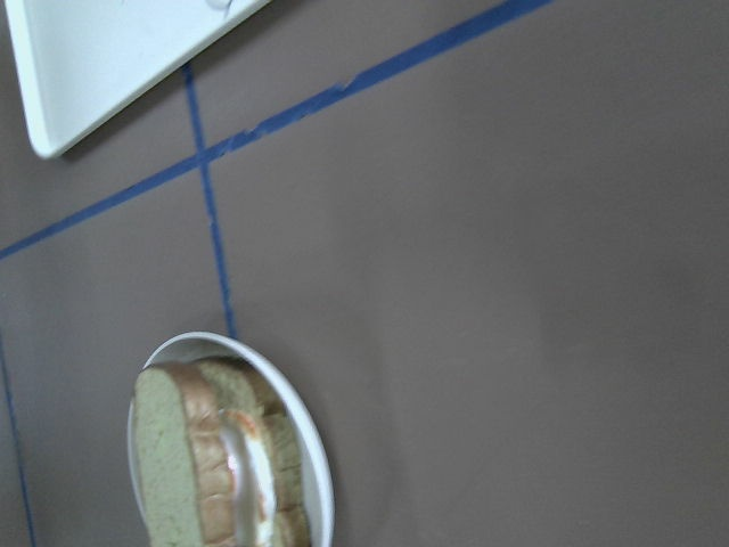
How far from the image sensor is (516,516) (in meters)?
0.270

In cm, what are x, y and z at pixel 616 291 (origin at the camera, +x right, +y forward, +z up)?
(11.1, 23.4, -0.9)

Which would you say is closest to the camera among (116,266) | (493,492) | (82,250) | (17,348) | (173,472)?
(493,492)

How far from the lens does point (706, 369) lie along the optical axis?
21.7 centimetres

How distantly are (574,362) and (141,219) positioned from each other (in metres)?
0.348

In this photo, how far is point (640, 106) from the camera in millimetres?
222

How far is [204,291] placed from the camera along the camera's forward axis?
39.5 centimetres

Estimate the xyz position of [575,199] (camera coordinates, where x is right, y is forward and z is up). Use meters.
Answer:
(0.096, 0.240, 0.033)

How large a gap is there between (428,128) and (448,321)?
0.104m

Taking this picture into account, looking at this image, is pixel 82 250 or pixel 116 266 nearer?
pixel 116 266

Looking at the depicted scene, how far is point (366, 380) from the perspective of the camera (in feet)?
1.040

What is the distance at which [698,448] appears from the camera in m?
0.221

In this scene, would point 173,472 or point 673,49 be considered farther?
point 173,472

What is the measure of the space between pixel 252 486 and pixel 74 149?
1.148ft

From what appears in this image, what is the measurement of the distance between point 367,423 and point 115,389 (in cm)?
27.9

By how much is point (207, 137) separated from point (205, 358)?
0.515 ft

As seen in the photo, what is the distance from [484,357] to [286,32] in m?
0.230

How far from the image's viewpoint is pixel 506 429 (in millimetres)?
269

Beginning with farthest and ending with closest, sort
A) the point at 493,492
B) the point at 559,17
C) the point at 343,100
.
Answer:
the point at 343,100 → the point at 493,492 → the point at 559,17

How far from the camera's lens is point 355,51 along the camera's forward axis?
300 mm

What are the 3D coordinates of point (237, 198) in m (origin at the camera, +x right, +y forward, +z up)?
(-0.089, 0.367, 0.051)

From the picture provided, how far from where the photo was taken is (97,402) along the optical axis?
1.636 feet

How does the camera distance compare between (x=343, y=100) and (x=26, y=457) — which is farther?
(x=26, y=457)
